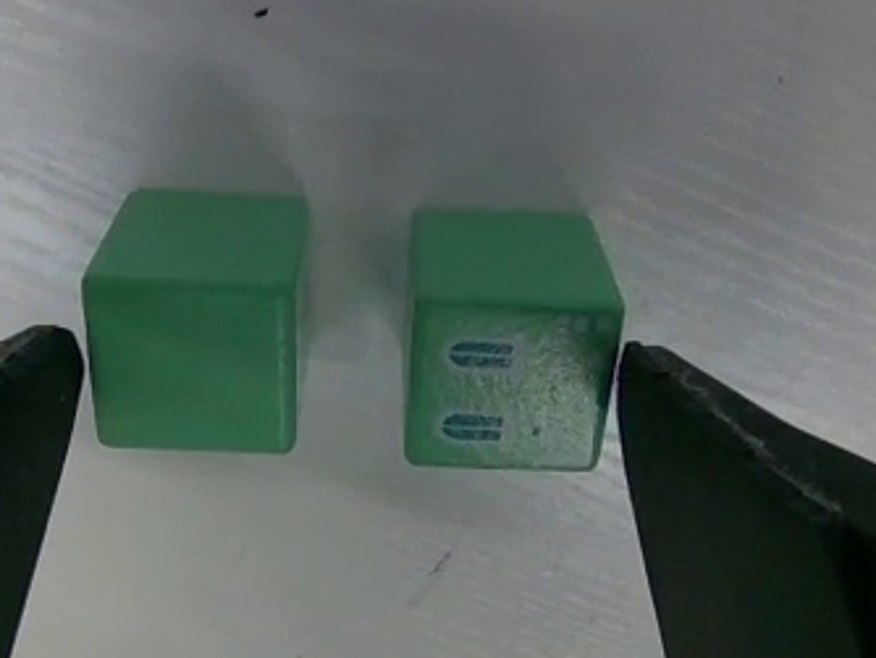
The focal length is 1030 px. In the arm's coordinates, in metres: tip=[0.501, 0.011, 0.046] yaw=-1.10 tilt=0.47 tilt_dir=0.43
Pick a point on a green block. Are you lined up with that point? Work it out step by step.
Green block: pixel (192, 292)
Spot straight below the gripper: (345, 279)
Offset right in the picture ≈ -0.020 m
Offset up in the picture ≈ 0.011 m
Picture right, in the arm's axes = (cos(yaw), sin(yaw)) = (cos(-1.10), sin(-1.10)) = (0.454, -0.891)
Picture up, in the arm's axes = (-sin(yaw), cos(yaw)) = (0.891, 0.454)
Move = offset right × picture right + offset up × picture up = -0.020 × (0.454, -0.891) + 0.011 × (0.891, 0.454) = (0.001, 0.023) m
Target = tip + move = (0.501, 0.011) + (0.001, 0.023) = (0.502, 0.034) m
Distance to move = √(0.001² + 0.023²) = 0.023 m
Lined up (within 0.02 m)? 0.023 ≥ 0.02, so no
